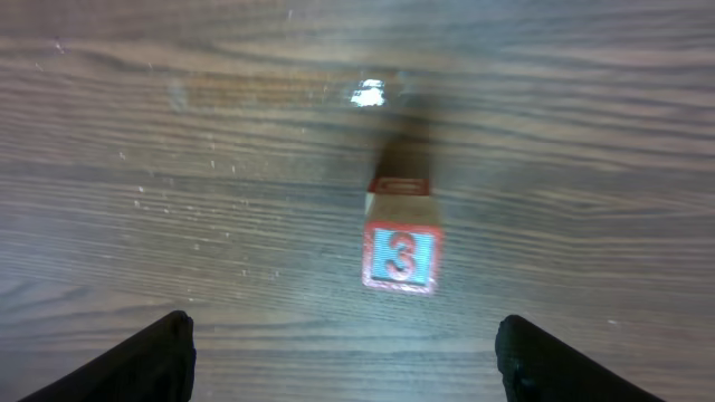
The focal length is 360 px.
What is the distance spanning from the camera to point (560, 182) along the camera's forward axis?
182 millimetres

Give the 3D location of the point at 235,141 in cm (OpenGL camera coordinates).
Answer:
(-6.7, 3.3, -20.3)

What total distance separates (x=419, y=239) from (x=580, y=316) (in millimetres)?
134

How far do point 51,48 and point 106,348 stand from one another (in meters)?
0.215

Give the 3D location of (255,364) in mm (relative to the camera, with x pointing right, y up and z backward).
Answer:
(-70, -118, -257)

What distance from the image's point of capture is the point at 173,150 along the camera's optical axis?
0.691ft

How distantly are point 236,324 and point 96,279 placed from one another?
0.106 meters

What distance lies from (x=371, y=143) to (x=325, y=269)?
0.271ft

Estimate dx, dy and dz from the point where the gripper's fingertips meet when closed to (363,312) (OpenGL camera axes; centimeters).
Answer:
(0.6, -3.6, -13.2)

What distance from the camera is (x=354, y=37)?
0.575 ft

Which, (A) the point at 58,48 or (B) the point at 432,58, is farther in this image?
(A) the point at 58,48

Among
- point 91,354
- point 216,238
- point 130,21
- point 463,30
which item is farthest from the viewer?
point 91,354

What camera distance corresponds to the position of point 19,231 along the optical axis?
0.823 feet

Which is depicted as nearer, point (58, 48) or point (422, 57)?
point (422, 57)

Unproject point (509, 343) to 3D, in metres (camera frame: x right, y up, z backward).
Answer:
(0.040, -0.037, -0.092)

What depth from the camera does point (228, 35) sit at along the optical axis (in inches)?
7.25

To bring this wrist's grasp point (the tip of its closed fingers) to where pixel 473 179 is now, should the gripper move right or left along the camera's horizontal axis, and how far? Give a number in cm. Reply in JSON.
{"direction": "right", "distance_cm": 6.2}

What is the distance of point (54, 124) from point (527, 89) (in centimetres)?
26.9

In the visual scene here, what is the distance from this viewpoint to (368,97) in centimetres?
18.4

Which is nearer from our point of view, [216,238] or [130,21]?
[130,21]

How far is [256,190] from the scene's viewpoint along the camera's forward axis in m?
0.211

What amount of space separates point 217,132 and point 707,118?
0.240 meters

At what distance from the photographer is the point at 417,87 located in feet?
0.584

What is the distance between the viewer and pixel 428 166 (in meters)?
0.190

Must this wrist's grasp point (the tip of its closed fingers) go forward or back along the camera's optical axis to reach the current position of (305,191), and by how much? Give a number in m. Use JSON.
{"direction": "forward", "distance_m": 0.111}

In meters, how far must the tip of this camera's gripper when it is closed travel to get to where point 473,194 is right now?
0.121

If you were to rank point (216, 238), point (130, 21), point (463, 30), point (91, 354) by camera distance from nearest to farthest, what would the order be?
point (463, 30) < point (130, 21) < point (216, 238) < point (91, 354)
